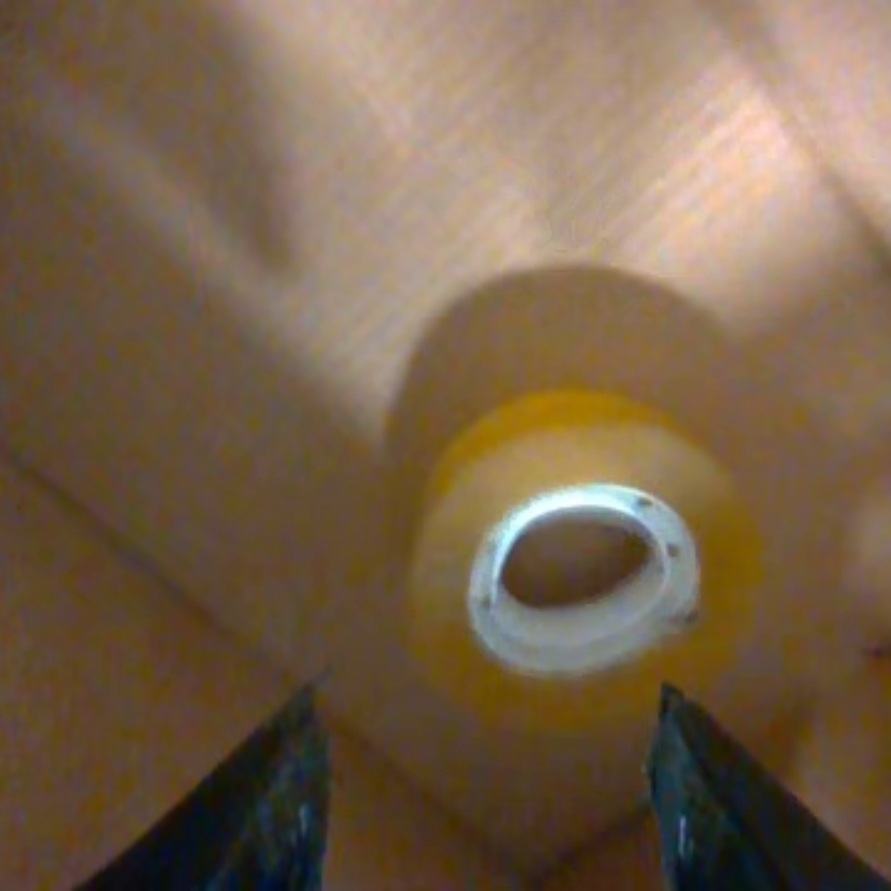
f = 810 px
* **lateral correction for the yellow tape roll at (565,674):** Right.
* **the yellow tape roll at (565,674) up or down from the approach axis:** Down.
